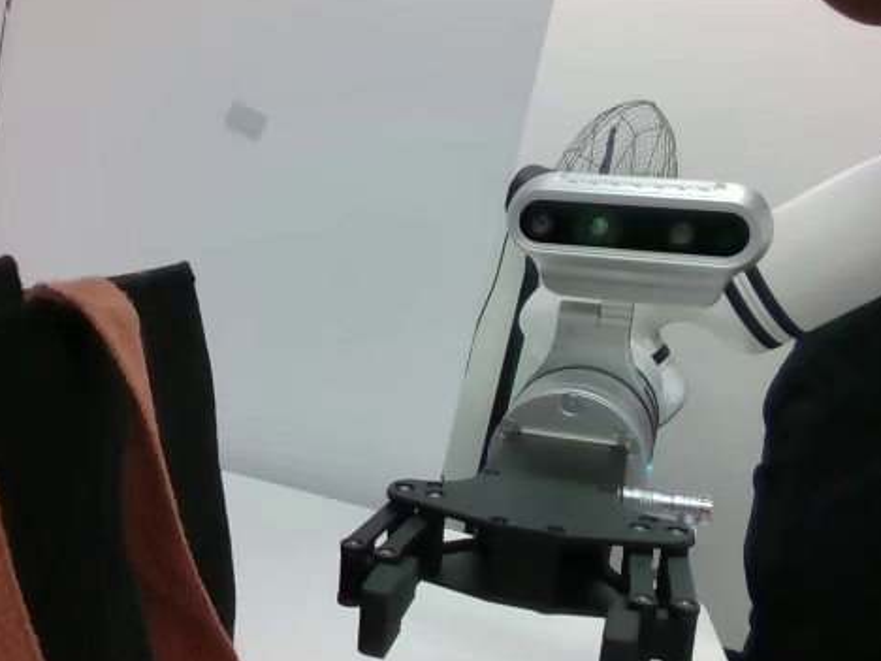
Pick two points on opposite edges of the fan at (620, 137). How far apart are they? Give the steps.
Actual span ≈ 17.2 cm
Edges: (578, 135), (674, 140)
Apparent span = √((674 − 578)² + (140 − 135)²) = 96 px
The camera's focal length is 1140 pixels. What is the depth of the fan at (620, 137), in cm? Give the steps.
Depth = focal length × actual span / apparent span = 1140 × 17.2 / 96 = 204.2 cm
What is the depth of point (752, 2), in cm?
206.4
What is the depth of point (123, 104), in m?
0.893
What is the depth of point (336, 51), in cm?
85.3
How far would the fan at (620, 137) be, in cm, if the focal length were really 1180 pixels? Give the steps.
Depth = focal length × actual span / apparent span = 1180 × 17.2 / 96 = 211.4 cm
